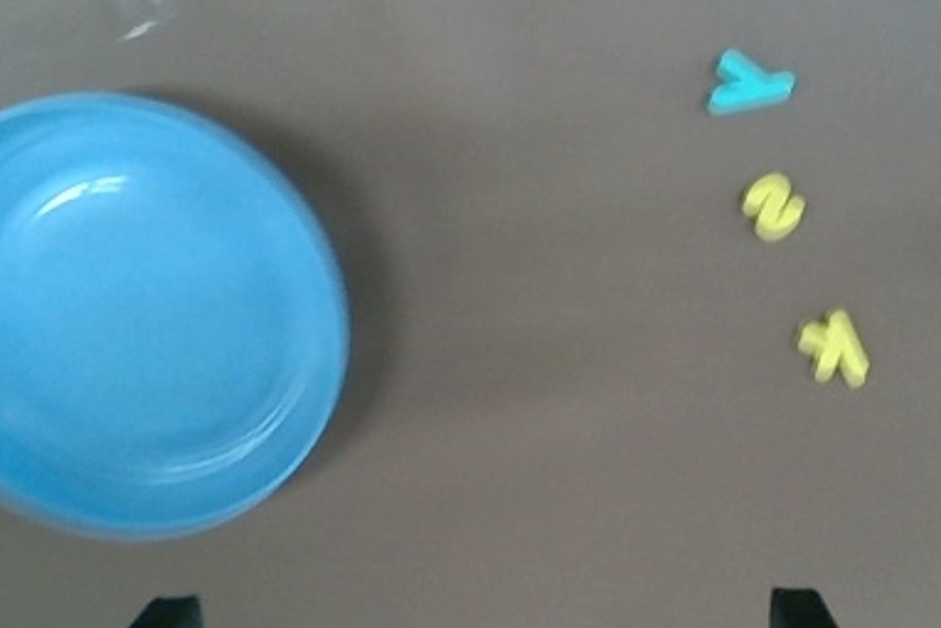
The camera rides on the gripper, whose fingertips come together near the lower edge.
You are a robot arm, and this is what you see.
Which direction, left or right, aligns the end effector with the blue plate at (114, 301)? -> left
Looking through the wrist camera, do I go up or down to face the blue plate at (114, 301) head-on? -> up
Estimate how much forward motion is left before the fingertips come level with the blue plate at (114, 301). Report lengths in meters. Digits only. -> 0.263
